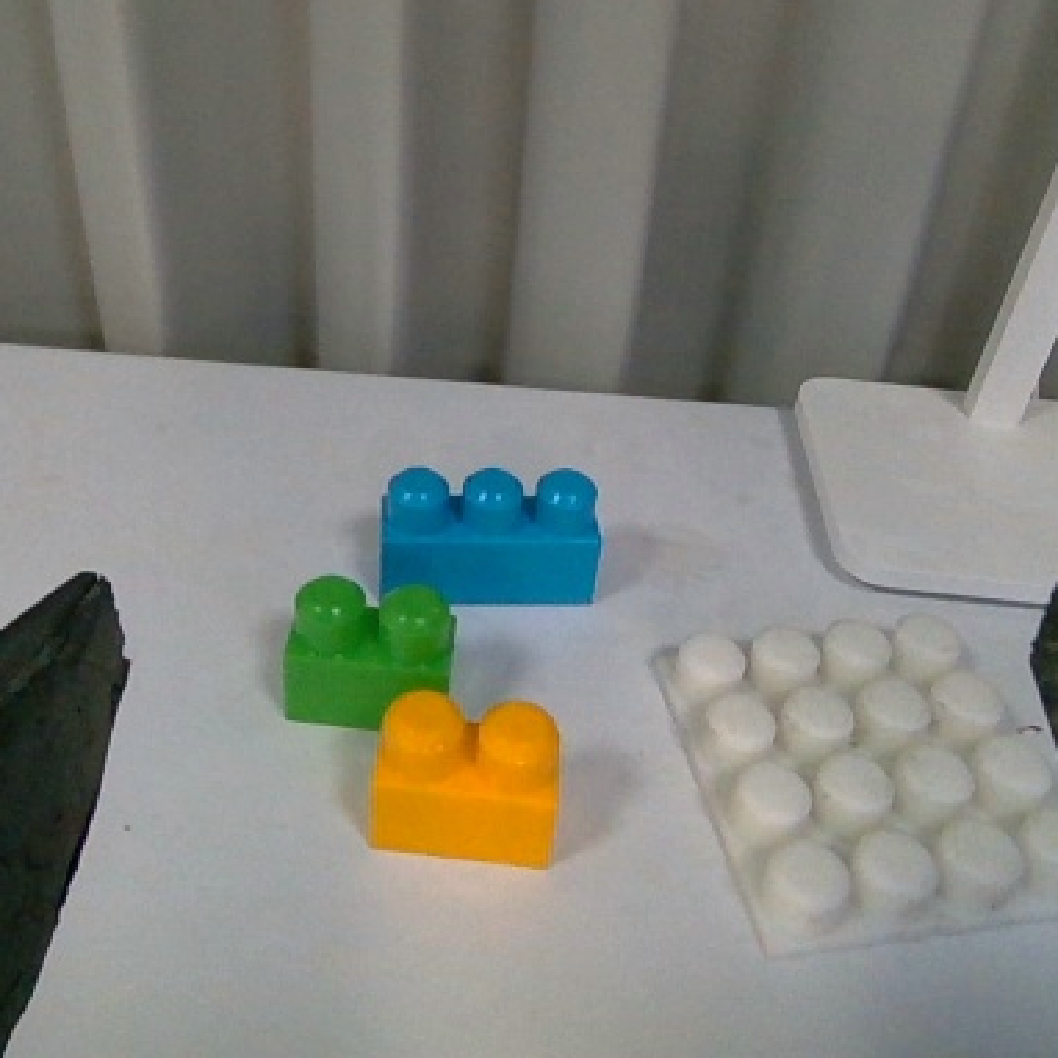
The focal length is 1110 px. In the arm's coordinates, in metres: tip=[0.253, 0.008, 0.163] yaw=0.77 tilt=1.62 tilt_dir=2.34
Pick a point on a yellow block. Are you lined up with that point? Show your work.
Yellow block: pixel (461, 793)
Spot straight below the gripper: below the picture
Offset right in the picture ≈ -0.003 m
Offset up in the picture ≈ 0.189 m
Picture right, in the arm's axes = (cos(yaw), sin(yaw)) = (cos(0.77), sin(0.77)) = (0.718, 0.696)
Picture up, in the arm's axes = (-sin(yaw), cos(yaw)) = (-0.696, 0.718)
Move = offset right * picture right + offset up * picture up = -0.003 * (0.718, 0.696) + 0.189 * (-0.696, 0.718) = (-0.134, 0.134) m
New position = tip + move = (0.253, 0.008) + (-0.134, 0.134) = (0.119, 0.142) m
Length of the move = sqrt((-0.134)^2 + 0.134^2) = 0.190 m
Lined up (within 0.02 m)? 0.190 >= 0.02, so no
